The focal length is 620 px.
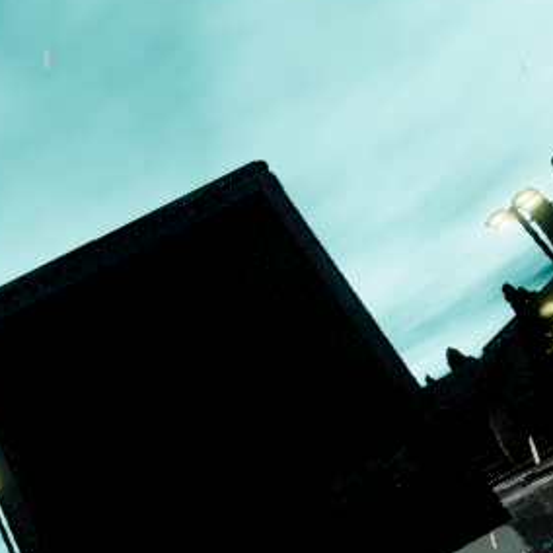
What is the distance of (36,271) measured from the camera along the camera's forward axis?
13.7 feet

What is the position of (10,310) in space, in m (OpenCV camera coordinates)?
(-1.78, 0.22, 4.00)

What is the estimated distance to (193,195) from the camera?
4544 mm

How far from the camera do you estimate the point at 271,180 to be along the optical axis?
15.1 ft

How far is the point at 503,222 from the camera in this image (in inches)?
1176

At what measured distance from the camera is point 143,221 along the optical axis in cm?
443

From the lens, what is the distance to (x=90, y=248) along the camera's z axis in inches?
170

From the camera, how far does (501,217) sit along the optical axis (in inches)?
1144

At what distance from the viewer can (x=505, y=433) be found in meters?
43.4

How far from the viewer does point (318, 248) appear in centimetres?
437
